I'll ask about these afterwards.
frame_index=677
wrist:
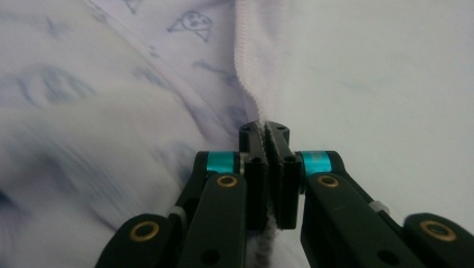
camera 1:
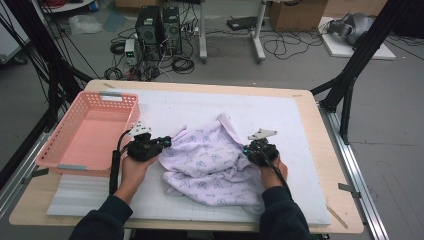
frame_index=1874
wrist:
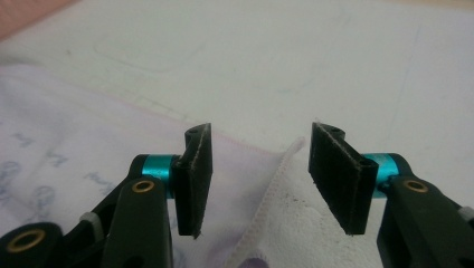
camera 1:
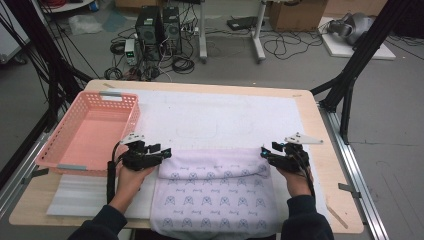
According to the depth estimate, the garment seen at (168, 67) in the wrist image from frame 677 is 146 millimeters from the camera.
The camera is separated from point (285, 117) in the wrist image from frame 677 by 138 millimeters.
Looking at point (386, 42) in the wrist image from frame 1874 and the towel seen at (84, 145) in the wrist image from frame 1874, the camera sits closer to the towel seen at (84, 145) in the wrist image from frame 1874.
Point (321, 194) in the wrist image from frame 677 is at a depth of 65 millimeters.
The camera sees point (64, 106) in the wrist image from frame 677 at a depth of 110 millimeters.
